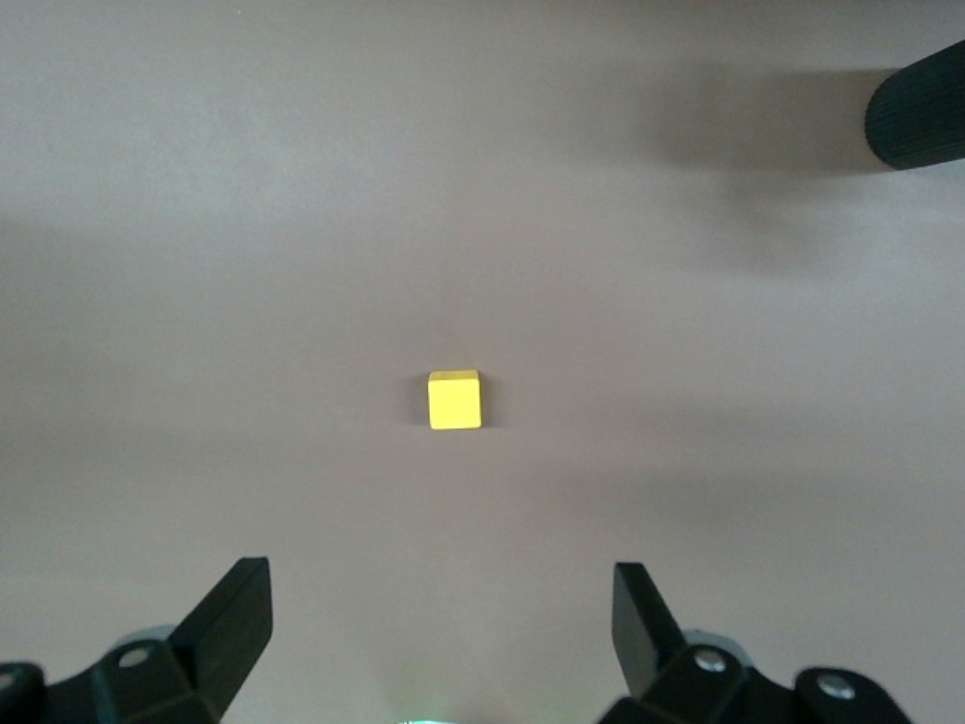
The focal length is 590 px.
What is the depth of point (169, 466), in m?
0.638
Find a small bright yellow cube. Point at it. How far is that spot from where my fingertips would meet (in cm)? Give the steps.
Where the fingertips would meet: at (447, 576), depth ≈ 16.4 cm
Small bright yellow cube: at (454, 391), depth ≈ 55.9 cm
Forward = object depth - fingertip depth = 55.9 - 16.4 = 39.5 cm
Right of the fingertips ≈ -1.9 cm
Down from the fingertips ≈ -3.4 cm
Distance = √(forward² + right² + down²) = √(39.5² + (-1.9)² + (-3.4)²) = 39.7 cm
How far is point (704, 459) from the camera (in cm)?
63.5
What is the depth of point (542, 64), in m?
0.560
